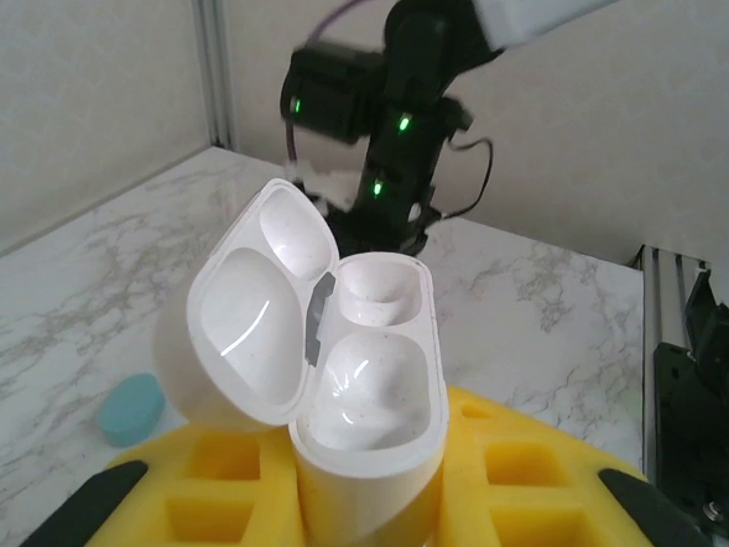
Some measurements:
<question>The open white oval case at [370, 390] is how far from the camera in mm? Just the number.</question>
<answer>72</answer>
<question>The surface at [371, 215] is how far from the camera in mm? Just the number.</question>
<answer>402</answer>
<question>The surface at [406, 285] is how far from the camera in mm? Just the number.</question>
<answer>96</answer>
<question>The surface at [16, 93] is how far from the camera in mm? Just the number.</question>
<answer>560</answer>
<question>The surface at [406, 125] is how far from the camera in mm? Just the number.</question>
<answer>353</answer>
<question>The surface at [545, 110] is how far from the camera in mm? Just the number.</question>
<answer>656</answer>
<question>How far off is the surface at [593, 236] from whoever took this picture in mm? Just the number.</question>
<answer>723</answer>
